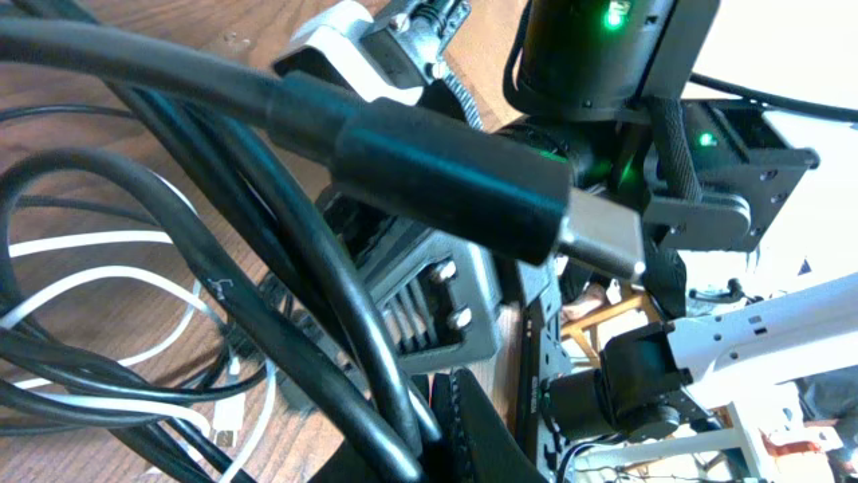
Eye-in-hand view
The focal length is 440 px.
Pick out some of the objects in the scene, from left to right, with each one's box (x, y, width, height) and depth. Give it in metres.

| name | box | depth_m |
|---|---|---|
| black cable | [0, 105, 137, 18] | 0.220 |
| white cable | [0, 266, 224, 64] | 0.208 |
| black cable | [0, 423, 83, 14] | 0.178 |
| white cable | [9, 231, 193, 158] | 0.203 |
| black cable | [16, 195, 142, 32] | 0.208 |
| black cable | [212, 118, 209, 337] | 0.074 |

